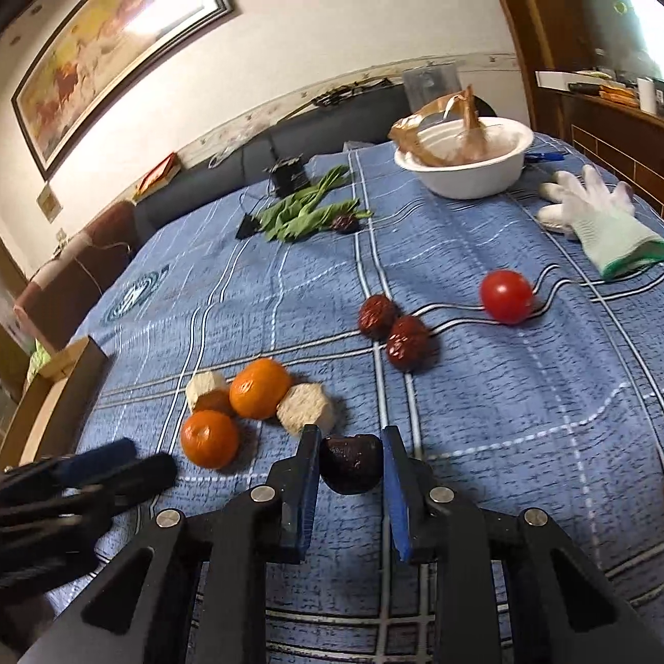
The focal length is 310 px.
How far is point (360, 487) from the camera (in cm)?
11.1
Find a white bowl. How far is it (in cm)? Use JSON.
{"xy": [483, 178], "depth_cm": 23.0}
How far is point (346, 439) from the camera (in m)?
0.116
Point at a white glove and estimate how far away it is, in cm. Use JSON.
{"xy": [602, 227], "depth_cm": 15.6}
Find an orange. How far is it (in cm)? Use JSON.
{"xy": [259, 388], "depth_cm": 15.4}
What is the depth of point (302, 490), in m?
0.080
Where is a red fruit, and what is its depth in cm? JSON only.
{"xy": [506, 293], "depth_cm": 14.8}
